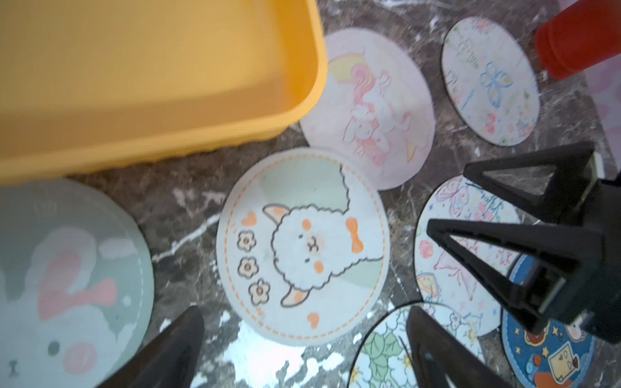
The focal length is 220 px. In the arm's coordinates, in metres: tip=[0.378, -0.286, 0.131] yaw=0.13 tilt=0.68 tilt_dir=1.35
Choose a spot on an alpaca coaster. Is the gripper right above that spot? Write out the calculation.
Alpaca coaster: at (302, 245)
Spot straight below the gripper: (271, 270)
Error right in the picture ≈ 0.031 m
Error up in the picture ≈ 0.021 m
Picture right, in the arm's axes = (cos(yaw), sin(yaw)) = (cos(0.13), sin(0.13)) = (0.992, 0.130)
Picture up, in the arm's axes = (-sin(yaw), cos(yaw)) = (-0.130, 0.992)
Move = error right · picture right + error up · picture up = 0.031 · (0.992, 0.130) + 0.021 · (-0.130, 0.992) = (0.028, 0.025) m
Goal = tip + move = (0.378, -0.286) + (0.028, 0.025) = (0.406, -0.261) m
Distance to move = √(0.028² + 0.025²) = 0.038 m
Lined up (within 0.02 m)? 0.038 ≥ 0.02, so no
